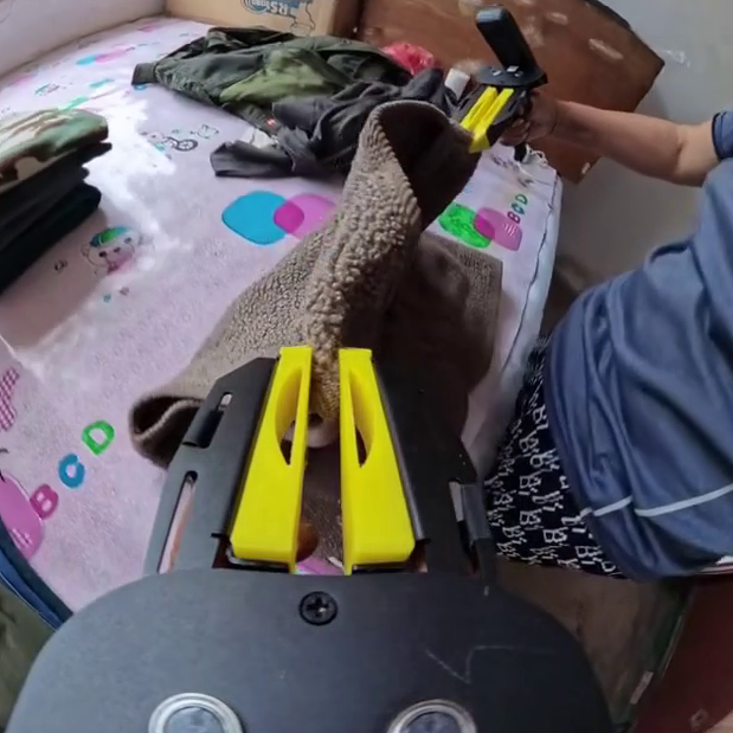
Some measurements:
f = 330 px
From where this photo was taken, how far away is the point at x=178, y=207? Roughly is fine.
46 centimetres
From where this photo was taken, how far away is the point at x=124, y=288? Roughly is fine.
38 centimetres
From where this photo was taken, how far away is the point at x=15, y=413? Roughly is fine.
27 centimetres
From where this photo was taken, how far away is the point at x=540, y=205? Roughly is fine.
80 centimetres
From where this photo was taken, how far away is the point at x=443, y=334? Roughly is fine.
48 centimetres
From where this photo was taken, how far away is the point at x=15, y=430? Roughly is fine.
26 centimetres
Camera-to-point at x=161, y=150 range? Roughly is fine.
51 centimetres
